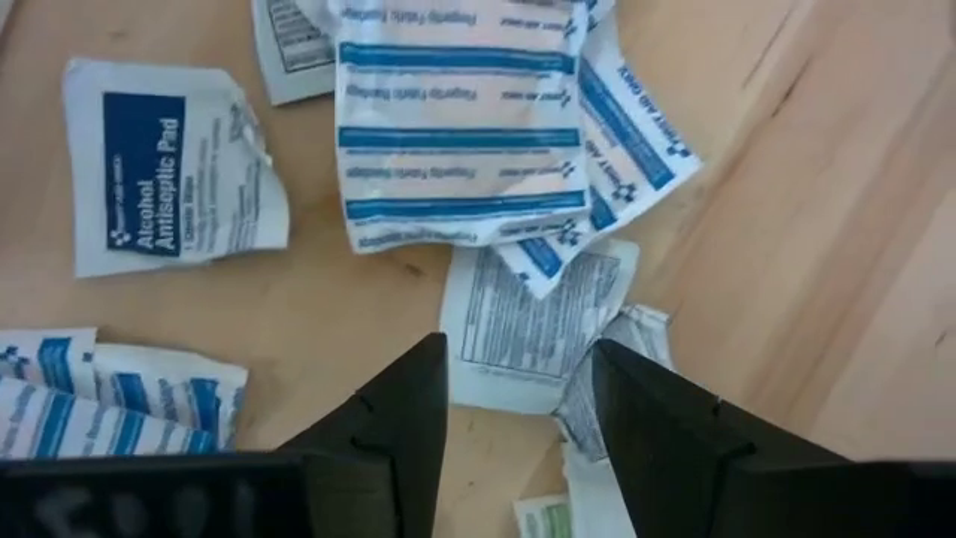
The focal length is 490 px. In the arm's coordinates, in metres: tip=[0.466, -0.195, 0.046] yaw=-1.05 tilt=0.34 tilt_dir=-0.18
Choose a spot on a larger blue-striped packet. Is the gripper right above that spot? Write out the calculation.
Larger blue-striped packet: pixel (454, 127)
Going straight down, the gripper lands at: (502, 338)
Offset right in the picture ≈ -0.015 m
Offset up in the picture ≈ 0.052 m
Picture right, in the arm's axes = (cos(yaw), sin(yaw)) = (cos(-1.05), sin(-1.05)) = (0.498, -0.867)
Picture up, in the arm's axes = (-sin(yaw), cos(yaw)) = (0.867, 0.498)
Move = offset right × picture right + offset up × picture up = -0.015 × (0.498, -0.867) + 0.052 × (0.867, 0.498) = (0.038, 0.039) m
Goal = tip + move = (0.466, -0.195) + (0.038, 0.039) = (0.504, -0.156) m
Length of the move = √(0.038² + 0.039²) = 0.054 m
Lined up (within 0.02 m)? 0.054 ≥ 0.02, so no
